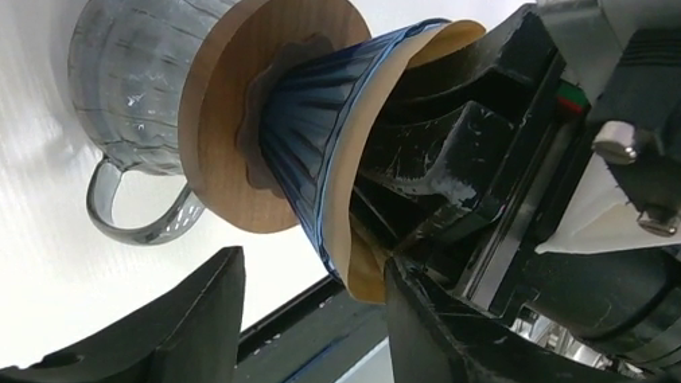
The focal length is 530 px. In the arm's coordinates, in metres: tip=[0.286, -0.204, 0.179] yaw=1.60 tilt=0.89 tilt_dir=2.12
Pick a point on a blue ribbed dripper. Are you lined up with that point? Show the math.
Blue ribbed dripper: pixel (322, 109)
Going straight down, the gripper lands at: (66, 131)
Offset right in the picture ~ 0.023 m
Offset up in the picture ~ 0.036 m
Picture right, in the arm's axes = (cos(yaw), sin(yaw)) = (cos(1.60), sin(1.60)) = (-0.029, 1.000)
Picture up, in the arm's axes = (-sin(yaw), cos(yaw)) = (-1.000, -0.029)
Move = offset right * picture right + offset up * picture up = 0.023 * (-0.029, 1.000) + 0.036 * (-1.000, -0.029) = (-0.037, 0.022) m
New position = tip + move = (0.286, -0.204) + (-0.037, 0.022) = (0.249, -0.182) m
Distance to move = sqrt((-0.037)**2 + 0.022**2) = 0.043 m
Lined up (within 0.02 m)? 0.043 >= 0.02, so no
